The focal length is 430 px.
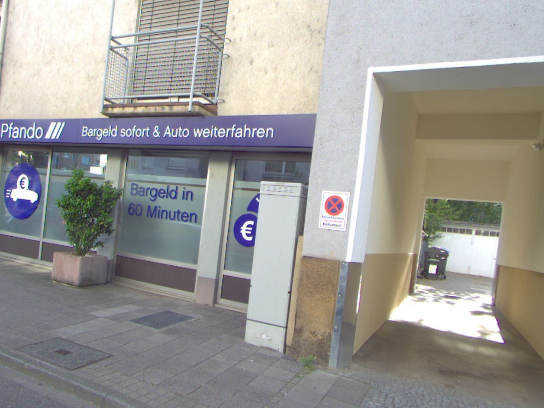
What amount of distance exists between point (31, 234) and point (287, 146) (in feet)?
19.7

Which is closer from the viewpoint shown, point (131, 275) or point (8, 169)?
point (131, 275)

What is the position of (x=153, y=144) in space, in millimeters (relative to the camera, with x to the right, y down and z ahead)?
(-1930, -929, 6857)

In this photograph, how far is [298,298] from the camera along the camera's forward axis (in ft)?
15.7

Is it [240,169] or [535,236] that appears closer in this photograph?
[240,169]

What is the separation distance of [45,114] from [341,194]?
686cm

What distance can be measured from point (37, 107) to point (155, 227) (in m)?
3.59

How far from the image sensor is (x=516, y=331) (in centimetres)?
904

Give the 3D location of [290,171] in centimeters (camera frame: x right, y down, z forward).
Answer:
(35, -62, 879)

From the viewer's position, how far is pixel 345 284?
4.57m

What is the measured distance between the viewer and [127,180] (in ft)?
25.6

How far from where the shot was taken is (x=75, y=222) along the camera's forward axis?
689 centimetres

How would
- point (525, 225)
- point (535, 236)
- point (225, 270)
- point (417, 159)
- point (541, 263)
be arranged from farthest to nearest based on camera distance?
point (417, 159) → point (525, 225) → point (535, 236) → point (541, 263) → point (225, 270)

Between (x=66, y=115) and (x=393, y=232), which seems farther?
(x=66, y=115)

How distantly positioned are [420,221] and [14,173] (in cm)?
1181

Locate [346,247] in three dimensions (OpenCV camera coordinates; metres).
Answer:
(0.78, 0.45, 4.66)

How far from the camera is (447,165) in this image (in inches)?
557

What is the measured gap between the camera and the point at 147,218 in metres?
7.80

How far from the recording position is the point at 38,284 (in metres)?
6.69

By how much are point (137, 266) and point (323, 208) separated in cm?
412

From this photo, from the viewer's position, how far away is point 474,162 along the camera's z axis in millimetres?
13889

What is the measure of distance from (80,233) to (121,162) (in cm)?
153

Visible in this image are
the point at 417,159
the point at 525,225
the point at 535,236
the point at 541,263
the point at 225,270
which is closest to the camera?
the point at 225,270
